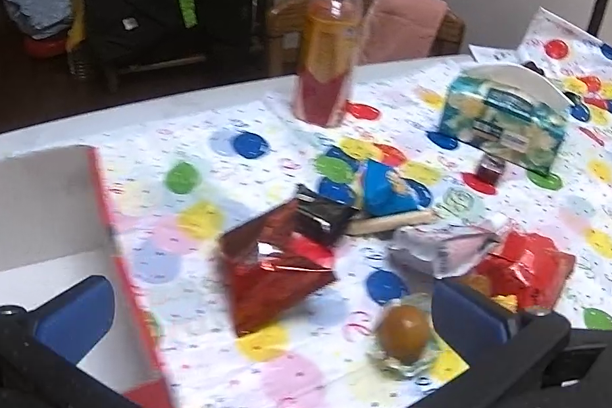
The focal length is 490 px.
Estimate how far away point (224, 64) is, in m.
2.09
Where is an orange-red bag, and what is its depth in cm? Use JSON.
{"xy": [527, 272], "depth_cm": 35.3}
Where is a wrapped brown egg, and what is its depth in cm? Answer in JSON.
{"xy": [405, 331], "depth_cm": 33.8}
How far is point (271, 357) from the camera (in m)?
0.34
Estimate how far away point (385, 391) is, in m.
0.32
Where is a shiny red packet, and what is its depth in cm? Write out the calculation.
Location: (270, 278)
Endpoints: (261, 215), (310, 295)
Size in pixels = √((310 − 261)² + (295 − 215)²) = 94 px
Actual size ≈ 7.3 cm
Distance = focal length × actual size / size in pixels = 490 × 7.3 / 94 = 38.1 cm
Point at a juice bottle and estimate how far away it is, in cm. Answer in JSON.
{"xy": [330, 48], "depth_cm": 54.6}
